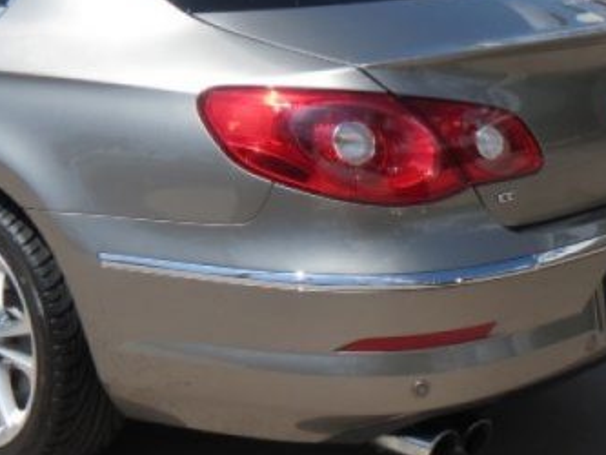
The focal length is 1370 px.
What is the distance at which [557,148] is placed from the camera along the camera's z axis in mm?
3019

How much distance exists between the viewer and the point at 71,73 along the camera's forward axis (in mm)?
3059

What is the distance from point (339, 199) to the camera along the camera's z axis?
109 inches

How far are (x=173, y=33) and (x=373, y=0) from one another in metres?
0.55

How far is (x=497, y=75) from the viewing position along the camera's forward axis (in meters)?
2.96

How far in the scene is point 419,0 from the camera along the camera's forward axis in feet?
11.0

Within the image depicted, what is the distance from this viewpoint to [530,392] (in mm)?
3022

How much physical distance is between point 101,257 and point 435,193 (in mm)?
734

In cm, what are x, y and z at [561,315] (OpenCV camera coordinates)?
(54, 18, 299)

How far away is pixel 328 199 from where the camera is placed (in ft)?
9.06

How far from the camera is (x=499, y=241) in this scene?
9.43ft

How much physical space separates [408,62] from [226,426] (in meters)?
0.86

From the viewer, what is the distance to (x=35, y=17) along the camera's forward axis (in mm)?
3231

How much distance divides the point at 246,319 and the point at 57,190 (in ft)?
1.77

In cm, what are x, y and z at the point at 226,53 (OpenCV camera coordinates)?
(-16, -37, 291)

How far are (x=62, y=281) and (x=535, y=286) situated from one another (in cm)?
103

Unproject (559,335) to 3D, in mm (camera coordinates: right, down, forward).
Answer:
(535, 224, 2991)

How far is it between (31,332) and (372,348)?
0.84 m
